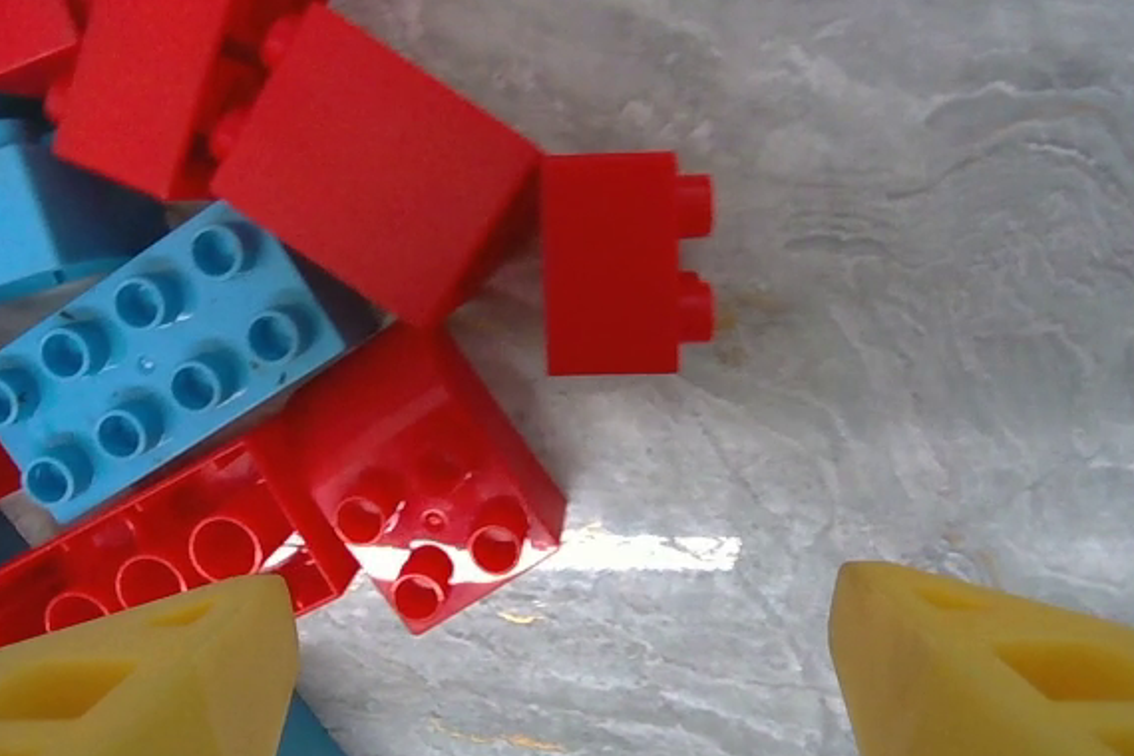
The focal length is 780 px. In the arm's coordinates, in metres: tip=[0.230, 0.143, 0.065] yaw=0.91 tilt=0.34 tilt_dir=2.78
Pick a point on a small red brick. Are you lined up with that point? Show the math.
Small red brick: at (611, 263)
Going straight down, the gripper lands at: (589, 466)
Error right in the image ~ 0.005 m
Error up in the image ~ 0.041 m
Image right, in the arm's axes = (cos(yaw), sin(yaw)) = (cos(0.91), sin(0.91)) = (0.614, 0.790)
Image up, in the arm's axes = (-sin(yaw), cos(yaw)) = (-0.790, 0.614)
Move = error right * image right + error up * image up = 0.005 * (0.614, 0.790) + 0.041 * (-0.790, 0.614) = (-0.029, 0.029) m
Target = tip + move = (0.230, 0.143) + (-0.029, 0.029) = (0.201, 0.172) m
Distance to move = sqrt((-0.029)**2 + 0.029**2) = 0.041 m
Lined up (within 0.02 m)? 0.041 >= 0.02, so no
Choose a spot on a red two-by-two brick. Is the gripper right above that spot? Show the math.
Red two-by-two brick: at (422, 500)
Going straight down, the gripper lands at: (589, 466)
Error right in the image ~ -0.028 m
Error up in the image ~ 0.000 m
Image right, in the arm's axes = (cos(yaw), sin(yaw)) = (cos(0.91), sin(0.91)) = (0.614, 0.790)
Image up, in the arm's axes = (-sin(yaw), cos(yaw)) = (-0.790, 0.614)
Move = error right * image right + error up * image up = -0.028 * (0.614, 0.790) + 0.000 * (-0.790, 0.614) = (-0.017, -0.022) m
Target = tip + move = (0.230, 0.143) + (-0.017, -0.022) = (0.213, 0.121) m
Distance to move = sqrt((-0.017)**2 + (-0.022)**2) = 0.028 m
Lined up (within 0.02 m)? 0.028 >= 0.02, so no
